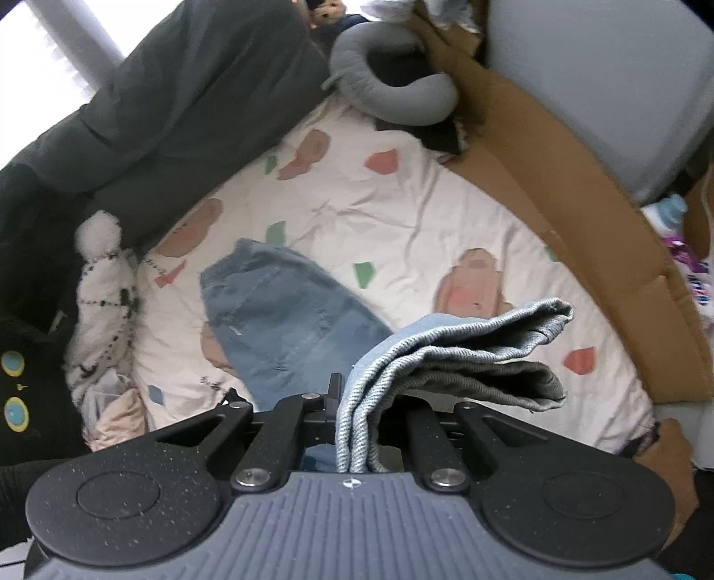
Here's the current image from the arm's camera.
Need depth of point column 587, row 397 from the camera. Measure in inches.

Roughly 19.6 inches

Not the pixel distance, the real one: how far is point column 168, row 157 from point column 133, row 264 in inches?

Roughly 11.8 inches

Taking depth into account, what's the distance between point column 587, row 397 and point column 238, row 374 in inches?

Roughly 27.3 inches

checking depth order, point column 168, row 157 or point column 587, row 176 nearer the camera?

Point column 587, row 176

Tell me which of point column 238, row 374 and point column 395, row 423 is more distant from the lens.

Point column 238, row 374

Which is the closer of the two, point column 598, row 323 or point column 133, row 264?

Point column 598, row 323

